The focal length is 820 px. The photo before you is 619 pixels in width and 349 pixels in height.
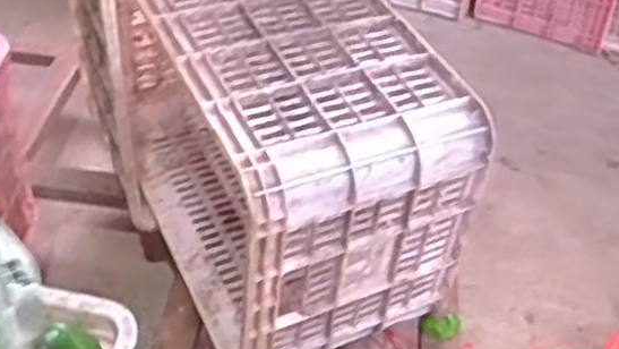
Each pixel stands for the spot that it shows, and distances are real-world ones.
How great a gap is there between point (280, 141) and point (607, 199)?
64.1 centimetres

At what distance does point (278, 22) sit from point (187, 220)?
31.8 centimetres

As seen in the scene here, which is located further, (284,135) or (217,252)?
(217,252)

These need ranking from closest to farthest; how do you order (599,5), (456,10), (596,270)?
(596,270) < (599,5) < (456,10)

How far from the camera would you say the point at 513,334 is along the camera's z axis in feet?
3.698

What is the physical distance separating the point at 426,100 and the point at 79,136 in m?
0.710

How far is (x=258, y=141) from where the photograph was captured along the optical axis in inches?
30.82

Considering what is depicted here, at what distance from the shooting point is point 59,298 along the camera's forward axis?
0.686m

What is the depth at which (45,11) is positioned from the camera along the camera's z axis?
1586mm

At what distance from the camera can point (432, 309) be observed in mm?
1008

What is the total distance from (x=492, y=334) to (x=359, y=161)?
460 mm

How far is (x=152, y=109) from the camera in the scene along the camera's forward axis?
118.6cm

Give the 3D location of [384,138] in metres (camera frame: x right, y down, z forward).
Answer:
(0.074, -0.035, 0.811)

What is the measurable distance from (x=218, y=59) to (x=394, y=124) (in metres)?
0.197

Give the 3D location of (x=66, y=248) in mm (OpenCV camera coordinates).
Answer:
(-363, 110, 1227)

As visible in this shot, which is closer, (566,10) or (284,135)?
(284,135)

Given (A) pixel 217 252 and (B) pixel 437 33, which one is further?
(B) pixel 437 33

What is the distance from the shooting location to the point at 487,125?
0.842 metres

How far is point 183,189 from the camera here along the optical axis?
3.712 ft

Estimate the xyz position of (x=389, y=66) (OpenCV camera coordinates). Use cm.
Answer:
(8.7, -11.7, 88.8)

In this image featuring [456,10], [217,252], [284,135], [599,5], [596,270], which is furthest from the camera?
[456,10]

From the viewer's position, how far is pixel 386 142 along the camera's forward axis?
2.663ft

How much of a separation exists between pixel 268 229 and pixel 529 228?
22.80 inches
